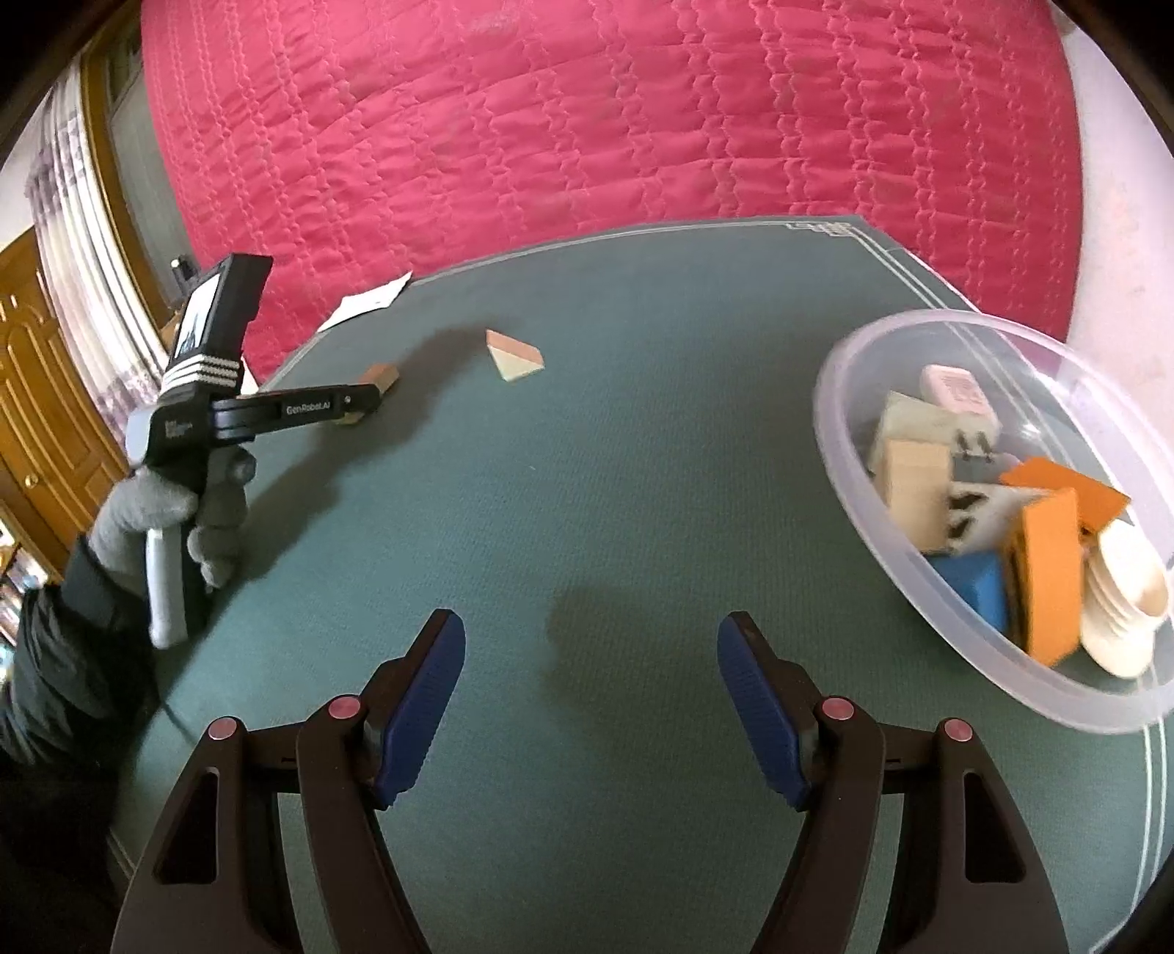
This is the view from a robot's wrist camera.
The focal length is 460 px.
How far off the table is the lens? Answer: 13.6 cm
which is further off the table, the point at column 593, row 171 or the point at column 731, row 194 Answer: the point at column 593, row 171
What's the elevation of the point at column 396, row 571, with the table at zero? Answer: 0.0 cm
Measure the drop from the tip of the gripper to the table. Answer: 2.0 cm
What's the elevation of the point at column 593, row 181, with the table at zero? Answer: 7.0 cm
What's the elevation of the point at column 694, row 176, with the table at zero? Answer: 5.6 cm
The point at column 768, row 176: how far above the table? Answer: 5.0 cm
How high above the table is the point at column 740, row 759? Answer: 0.0 cm
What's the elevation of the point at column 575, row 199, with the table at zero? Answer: 4.9 cm
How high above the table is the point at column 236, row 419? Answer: 8.2 cm
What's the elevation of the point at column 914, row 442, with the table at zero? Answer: 3.2 cm
